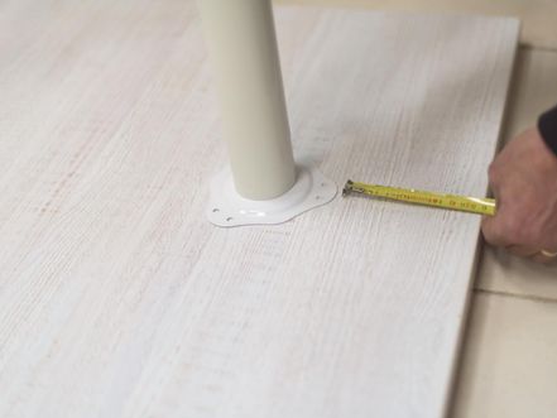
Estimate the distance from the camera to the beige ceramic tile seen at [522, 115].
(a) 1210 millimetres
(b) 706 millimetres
(a) 1210 millimetres
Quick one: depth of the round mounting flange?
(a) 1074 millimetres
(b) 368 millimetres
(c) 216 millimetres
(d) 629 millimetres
(a) 1074 millimetres
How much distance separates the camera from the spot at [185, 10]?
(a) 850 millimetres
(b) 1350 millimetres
(b) 1350 millimetres
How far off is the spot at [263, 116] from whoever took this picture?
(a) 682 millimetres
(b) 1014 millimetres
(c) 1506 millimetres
(b) 1014 millimetres
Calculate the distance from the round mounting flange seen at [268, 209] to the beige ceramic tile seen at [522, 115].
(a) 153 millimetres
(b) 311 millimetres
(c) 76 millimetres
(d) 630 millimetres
(b) 311 millimetres
